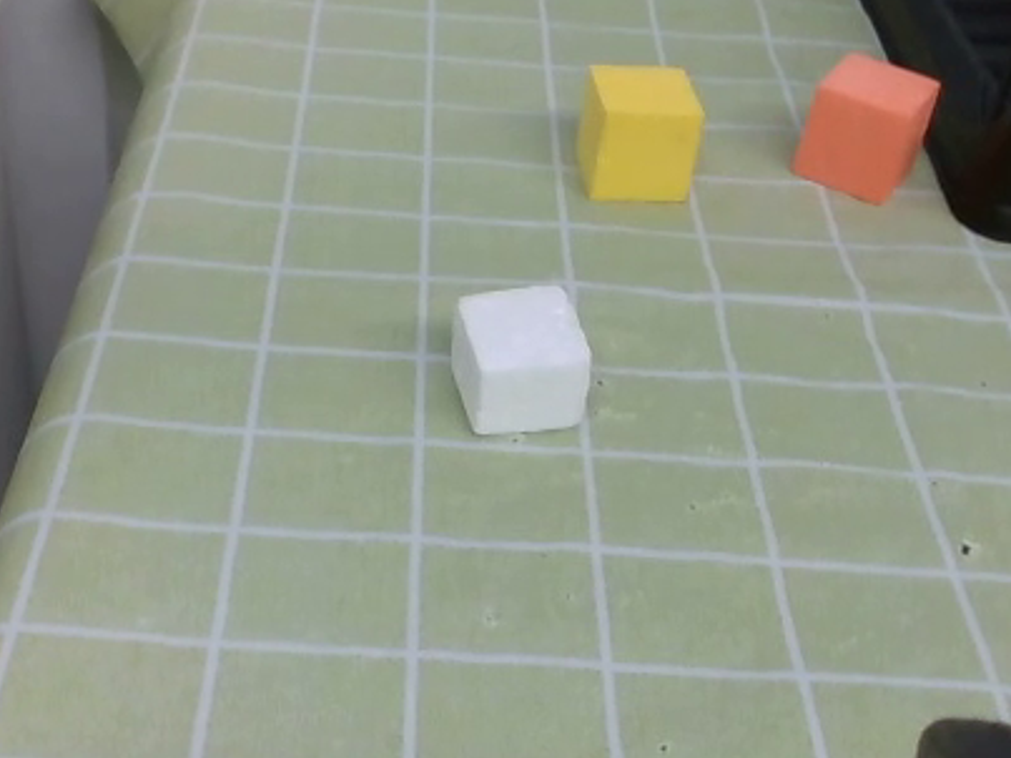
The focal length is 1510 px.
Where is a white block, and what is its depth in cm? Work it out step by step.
Location: (518, 350)
Edges: (513, 289), (529, 431)
Size in pixels = sqrt((529 - 513)^2 + (431 - 289)^2) = 143 px
Physical size: about 4.4 cm
Distance = focal length * physical size / size in pixels = 1510 * 4.4 / 143 = 46.5 cm
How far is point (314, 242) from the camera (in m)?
0.536
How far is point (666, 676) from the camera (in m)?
0.391
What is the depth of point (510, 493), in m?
0.440
